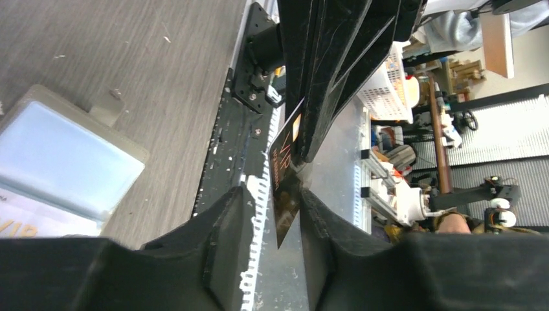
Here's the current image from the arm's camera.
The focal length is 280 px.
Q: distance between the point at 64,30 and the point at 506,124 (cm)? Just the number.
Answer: 448.0
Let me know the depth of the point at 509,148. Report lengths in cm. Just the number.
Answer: 330.0
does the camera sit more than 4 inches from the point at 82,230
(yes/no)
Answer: Yes.
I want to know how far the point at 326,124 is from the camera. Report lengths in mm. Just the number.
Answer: 140
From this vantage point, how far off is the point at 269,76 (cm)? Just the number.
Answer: 48.2
